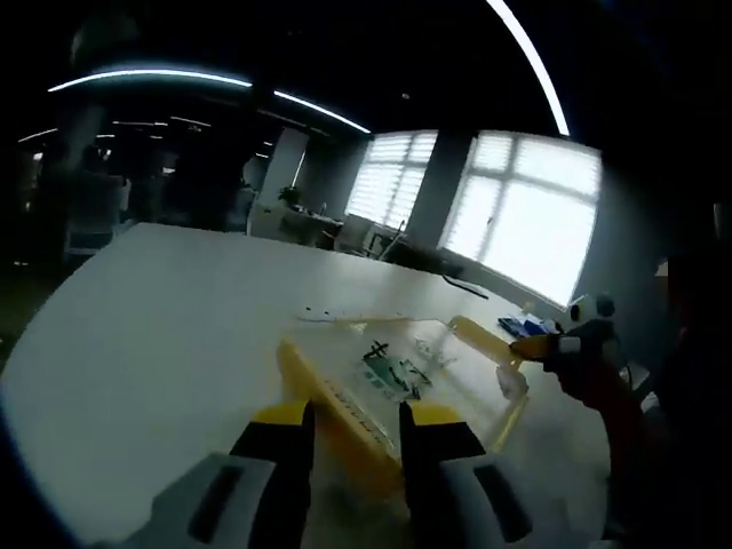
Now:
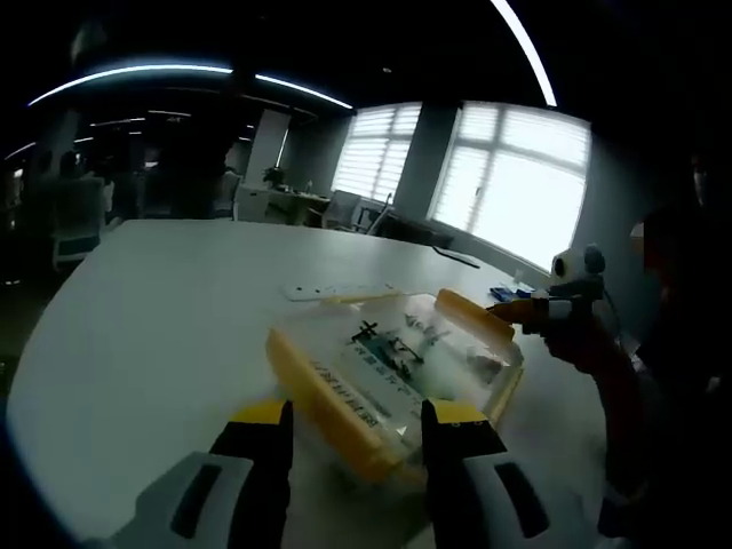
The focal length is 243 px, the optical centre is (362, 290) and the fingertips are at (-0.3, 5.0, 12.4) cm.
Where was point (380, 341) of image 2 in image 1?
[390, 362]
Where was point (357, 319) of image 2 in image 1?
[368, 339]
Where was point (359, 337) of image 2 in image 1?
[370, 356]
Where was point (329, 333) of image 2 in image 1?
[340, 350]
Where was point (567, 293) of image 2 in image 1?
[578, 332]
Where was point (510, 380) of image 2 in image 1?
[516, 407]
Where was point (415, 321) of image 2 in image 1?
[425, 346]
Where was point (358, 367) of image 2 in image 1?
[367, 386]
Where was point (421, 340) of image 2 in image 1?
[430, 364]
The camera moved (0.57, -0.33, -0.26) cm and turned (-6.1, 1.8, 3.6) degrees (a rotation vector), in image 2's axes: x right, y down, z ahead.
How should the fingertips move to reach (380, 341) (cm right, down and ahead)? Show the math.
Same point in image 1: (390, 362)
Lens distortion: small
Without the rotation = (390, 362) rotated by (6.1, -1.8, -3.6) degrees = (385, 333)
Disparity in y = 333 − 341 = -8 px, too small to triangulate
Estimated depth ≈ 18.5 cm
Right of the camera = (x − centre x) × depth ÷ focal length = (380 − 362) × 18.5 ÷ 243 = 1.4 cm
Down from the camera = (y − centre y) × depth ÷ focal length = (341 − 290) × 18.5 ÷ 243 = 3.9 cm
From the fingertips = (right, down, depth) − fingertips = (1.4, 3.9, 18.5) − (-0.3, 5.0, 12.4) = (1.7, -1.1, 6.1) cm
Would closing now pinch that exact spot? no
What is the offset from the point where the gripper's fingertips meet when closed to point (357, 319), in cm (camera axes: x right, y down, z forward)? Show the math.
Same point in image 1: (368, 339)
Lens distortion: small
Without the rotation = (368, 339) rotated by (6.1, -1.8, -3.6) degrees = (363, 312)
Disparity in y = 312 − 319 = -7 px, too small to triangulate
Estimated depth ≈ 20.3 cm
Right of the camera = (x − centre x) × depth ÷ focal length = (357 − 362) × 20.3 ÷ 243 = -0.4 cm
Down from the camera = (y − centre y) × depth ÷ focal length = (319 − 290) × 20.3 ÷ 243 = 2.4 cm
From the fingertips = (right, down, depth) − fingertips = (-0.4, 2.4, 20.3) − (-0.3, 5.0, 12.4) = (-0.1, -2.6, 7.9) cm
Would closing now pinch that exact spot? no
